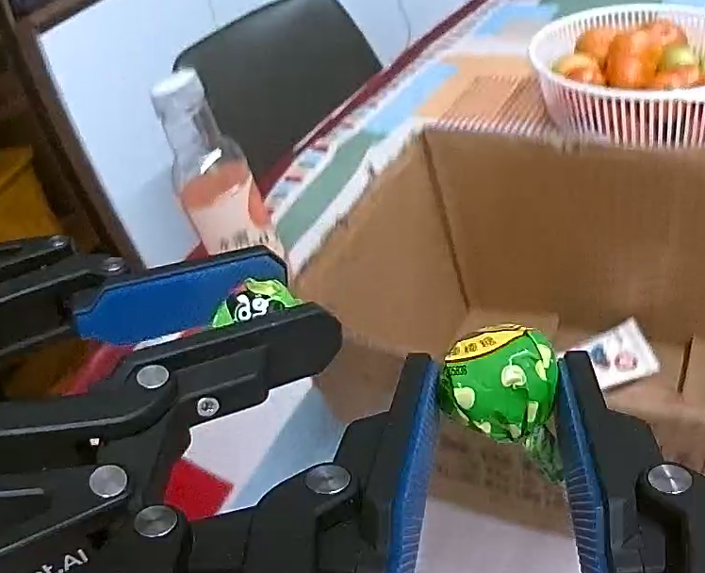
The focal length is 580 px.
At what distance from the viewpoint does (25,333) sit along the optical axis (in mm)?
142

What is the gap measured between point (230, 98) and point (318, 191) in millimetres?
396

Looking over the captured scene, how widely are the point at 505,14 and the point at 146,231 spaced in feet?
2.65

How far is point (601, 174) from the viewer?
0.28 m

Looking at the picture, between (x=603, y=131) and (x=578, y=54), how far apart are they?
0.475ft

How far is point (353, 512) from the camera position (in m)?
0.08

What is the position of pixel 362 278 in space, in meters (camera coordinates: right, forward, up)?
(0.005, 0.299, 0.004)

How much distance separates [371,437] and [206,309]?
0.271 ft

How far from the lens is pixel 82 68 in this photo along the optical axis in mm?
929

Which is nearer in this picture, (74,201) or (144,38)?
(144,38)

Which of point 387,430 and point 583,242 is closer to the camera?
point 387,430

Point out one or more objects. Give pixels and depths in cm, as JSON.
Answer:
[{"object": "open cardboard box", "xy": [677, 224], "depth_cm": 26.9}]

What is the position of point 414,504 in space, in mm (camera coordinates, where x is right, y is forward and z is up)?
(8, 85, -34)

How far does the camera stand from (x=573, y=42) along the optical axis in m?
0.62

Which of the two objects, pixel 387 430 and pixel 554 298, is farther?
pixel 554 298

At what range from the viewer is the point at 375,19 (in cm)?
156.6

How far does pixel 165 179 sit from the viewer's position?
1.15 meters

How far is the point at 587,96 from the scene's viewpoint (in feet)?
1.57
